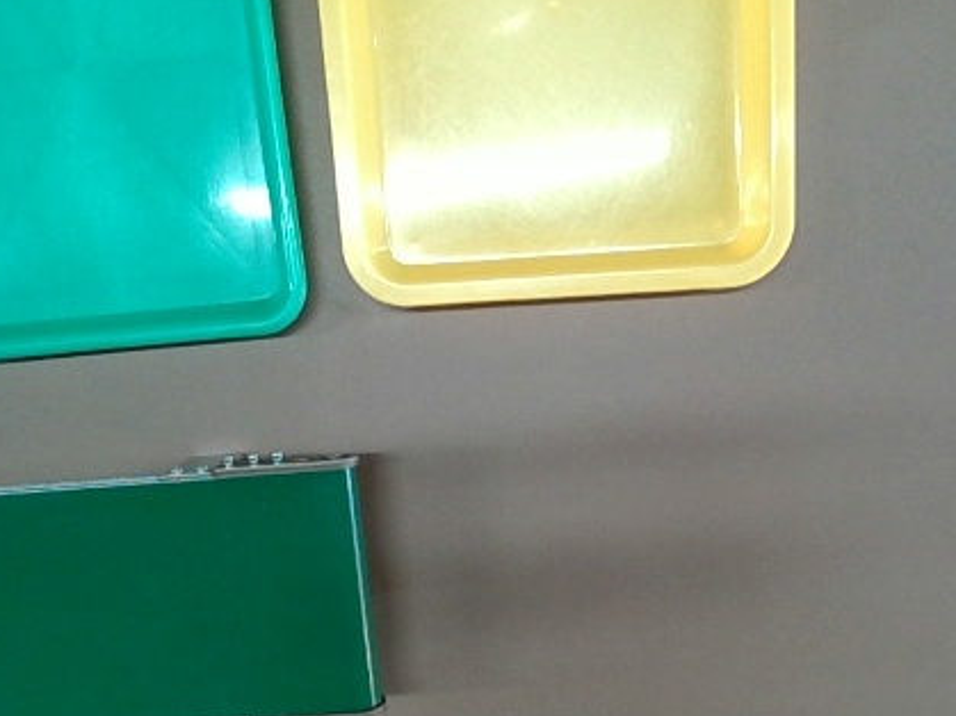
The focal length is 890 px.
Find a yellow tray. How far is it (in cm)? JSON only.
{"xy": [557, 103], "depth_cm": 52.7}
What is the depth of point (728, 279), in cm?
52.7
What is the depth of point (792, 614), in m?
0.588
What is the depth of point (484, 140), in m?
0.533
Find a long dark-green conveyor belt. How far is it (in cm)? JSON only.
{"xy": [69, 605], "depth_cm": 52.4}
